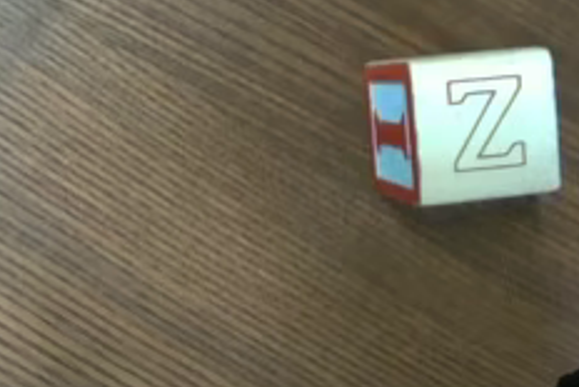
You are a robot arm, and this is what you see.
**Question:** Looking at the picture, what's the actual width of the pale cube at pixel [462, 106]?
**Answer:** 4 cm

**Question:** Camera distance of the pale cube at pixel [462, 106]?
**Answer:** 16 cm

